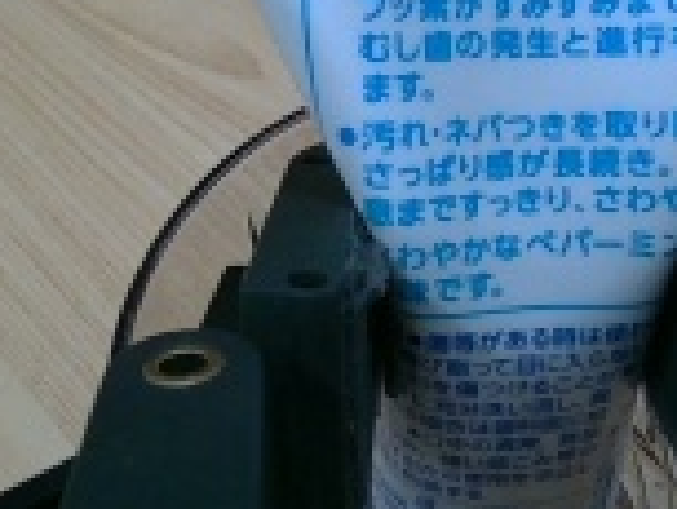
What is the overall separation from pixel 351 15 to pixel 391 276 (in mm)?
23

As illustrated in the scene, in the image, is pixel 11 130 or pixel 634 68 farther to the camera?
pixel 11 130

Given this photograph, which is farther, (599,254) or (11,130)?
(11,130)

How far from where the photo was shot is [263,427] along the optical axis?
6.8 centimetres

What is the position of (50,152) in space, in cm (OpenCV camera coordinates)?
(-7.3, -2.7, 25.4)

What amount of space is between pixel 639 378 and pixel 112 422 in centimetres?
5.1

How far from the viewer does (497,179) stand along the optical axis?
8.2cm

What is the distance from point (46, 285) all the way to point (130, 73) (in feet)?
0.22

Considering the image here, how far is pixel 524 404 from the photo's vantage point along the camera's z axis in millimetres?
90

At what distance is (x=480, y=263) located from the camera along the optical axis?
0.278ft

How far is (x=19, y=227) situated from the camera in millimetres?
243

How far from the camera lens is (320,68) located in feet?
0.26

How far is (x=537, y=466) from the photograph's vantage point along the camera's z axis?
0.09 m

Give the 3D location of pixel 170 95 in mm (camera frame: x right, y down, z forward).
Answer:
(-44, -43, 259)

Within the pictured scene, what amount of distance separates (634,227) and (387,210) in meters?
0.02

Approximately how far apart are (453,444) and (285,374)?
0.02m

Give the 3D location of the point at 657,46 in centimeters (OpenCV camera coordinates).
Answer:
(2.6, -1.7, 7.6)

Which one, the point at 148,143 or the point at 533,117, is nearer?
the point at 533,117

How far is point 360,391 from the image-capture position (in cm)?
8.0

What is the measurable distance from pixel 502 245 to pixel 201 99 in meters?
0.18

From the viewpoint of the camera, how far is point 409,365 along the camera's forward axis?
90 mm
